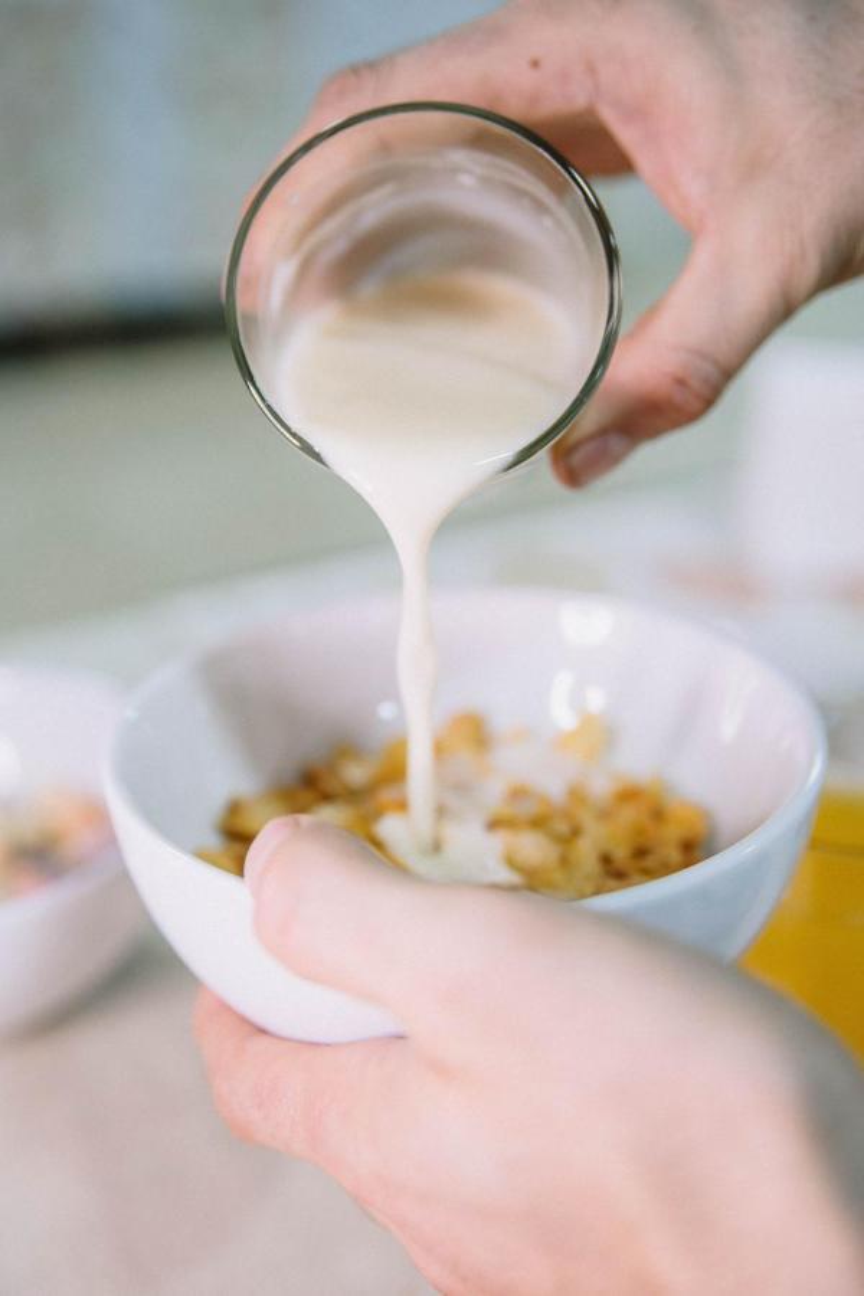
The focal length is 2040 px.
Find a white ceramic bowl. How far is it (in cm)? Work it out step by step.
Location: (494, 676)
Opposite edges: (108, 797), (817, 727)
Apparent size = sqrt((817 - 108)^2 + (797 - 727)^2) = 712 px
Real size: about 14.2 cm
Depth = focal length * real size / apparent size = 2040 * 14.2 / 712 = 40.7 cm
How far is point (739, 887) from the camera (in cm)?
33.6
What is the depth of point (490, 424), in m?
0.39
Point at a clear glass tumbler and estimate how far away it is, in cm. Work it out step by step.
Location: (418, 229)
Opposite edges: (234, 246), (608, 223)
Apparent size = sqrt((608 - 234)^2 + (246 - 223)^2) = 375 px
Real size: about 7.3 cm
Depth = focal length * real size / apparent size = 2040 * 7.3 / 375 = 39.7 cm
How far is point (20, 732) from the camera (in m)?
0.48
